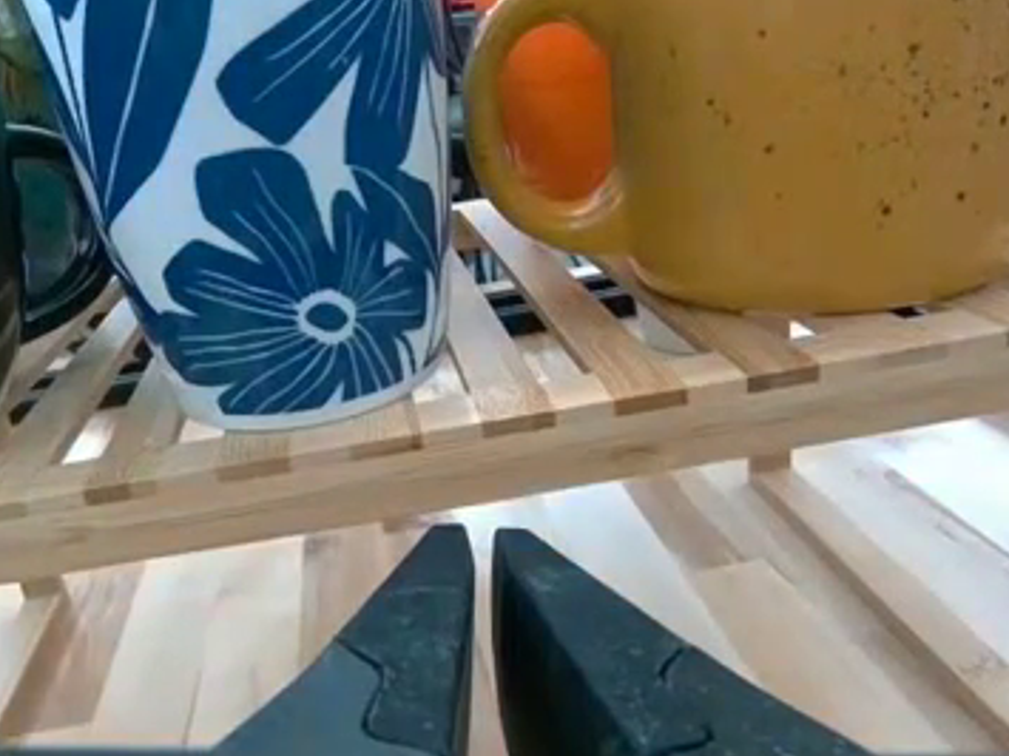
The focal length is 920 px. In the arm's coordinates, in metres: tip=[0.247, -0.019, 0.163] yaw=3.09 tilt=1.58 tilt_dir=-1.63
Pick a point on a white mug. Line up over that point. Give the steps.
White mug: pixel (257, 149)
Where the gripper would land: below the image
Gap right in the image ≈ -0.029 m
Gap up in the image ≈ 0.083 m
Image right, in the arm's axes = (cos(yaw), sin(yaw)) = (cos(3.09), sin(3.09)) = (-0.999, 0.052)
Image up, in the arm's axes = (-sin(yaw), cos(yaw)) = (-0.052, -0.999)
Move = gap right × image right + gap up × image up = -0.029 × (-0.999, 0.052) + 0.083 × (-0.052, -0.999) = (0.025, -0.084) m
Goal = tip + move = (0.247, -0.019) + (0.025, -0.084) = (0.272, -0.103) m
Distance to move = √(0.025² + (-0.084)²) = 0.088 m
Lined up already (within 0.02 m)? 0.088 ≥ 0.02, so no
